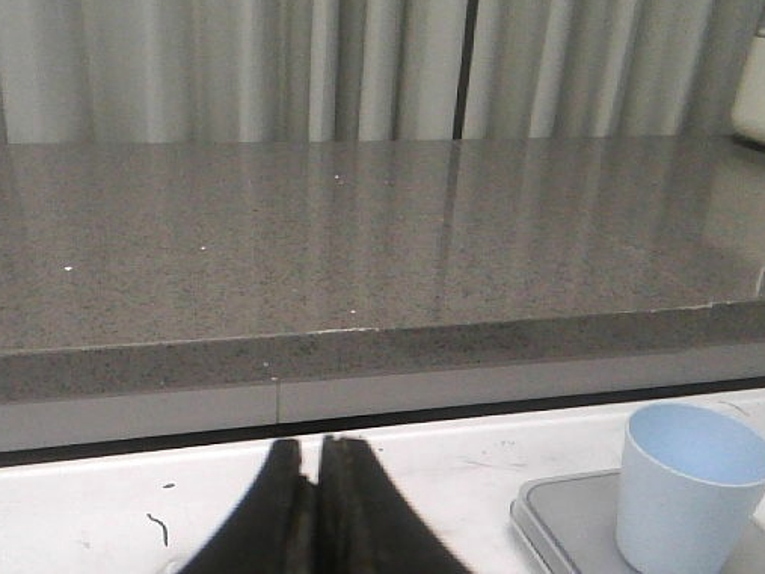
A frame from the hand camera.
The span of the cup along its longest direction is 0.101 metres.
Looking through the camera, the cup is about 0.387 metres away.
